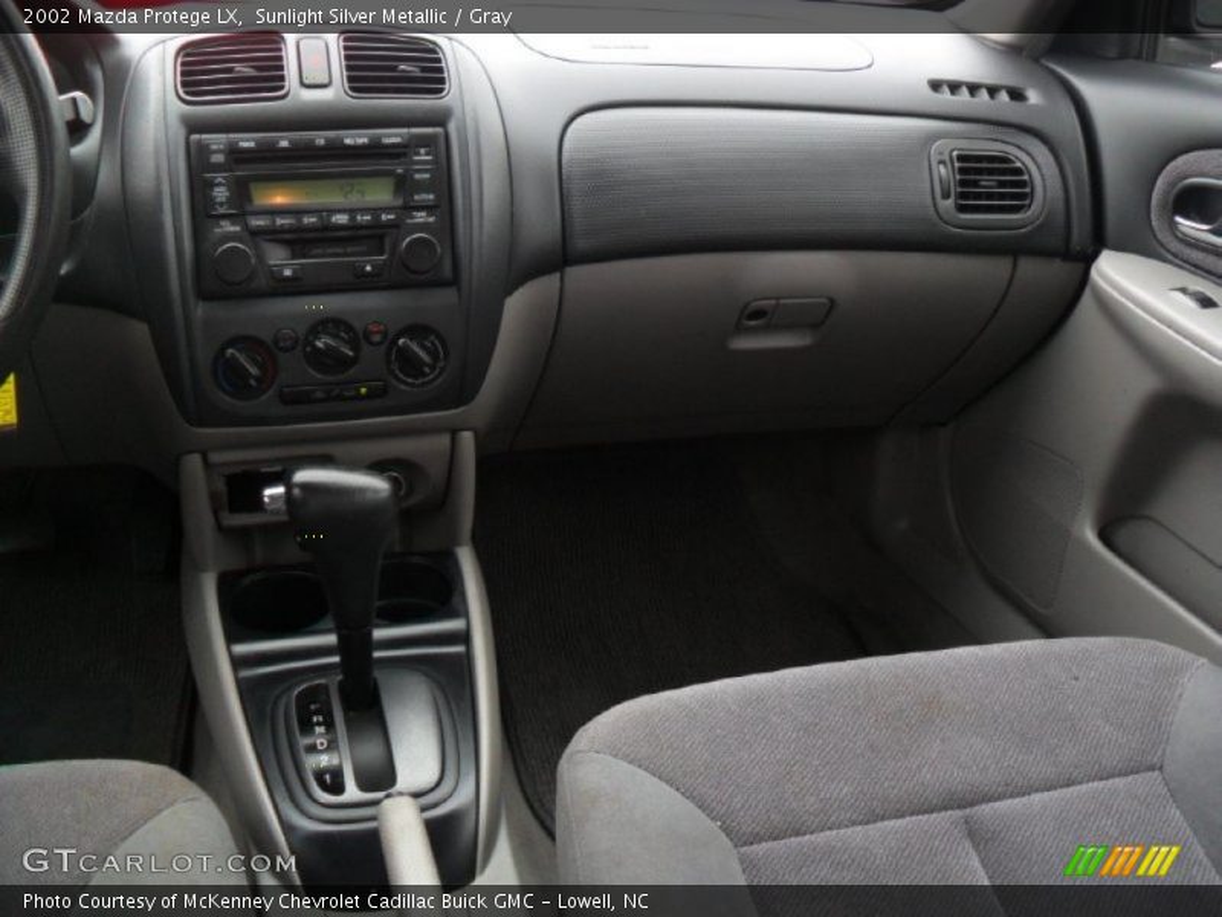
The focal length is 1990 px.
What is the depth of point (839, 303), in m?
1.677
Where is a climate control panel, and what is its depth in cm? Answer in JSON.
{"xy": [330, 356], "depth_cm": 150.2}
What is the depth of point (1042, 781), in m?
1.283
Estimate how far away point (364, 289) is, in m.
1.497
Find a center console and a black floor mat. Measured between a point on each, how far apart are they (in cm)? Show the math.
Center console: pixel (329, 376), depth ≈ 151.1 cm
Black floor mat: pixel (668, 581), depth ≈ 201.0 cm
Difference in the image plane ≈ 33.0 cm
Depth difference = 201.0 − 151.1 = 49.9 cm
Straight-line distance = √(difference in the image plane² + depth difference²) = √(33.0² + 49.9²) = 59.8 cm
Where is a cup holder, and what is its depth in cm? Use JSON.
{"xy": [278, 601], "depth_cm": 165.1}
